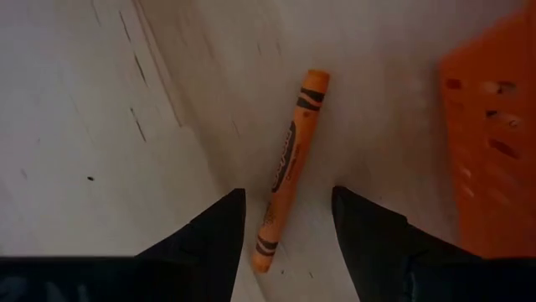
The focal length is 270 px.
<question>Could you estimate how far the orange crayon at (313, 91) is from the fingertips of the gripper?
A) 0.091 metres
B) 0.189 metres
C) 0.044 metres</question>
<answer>C</answer>
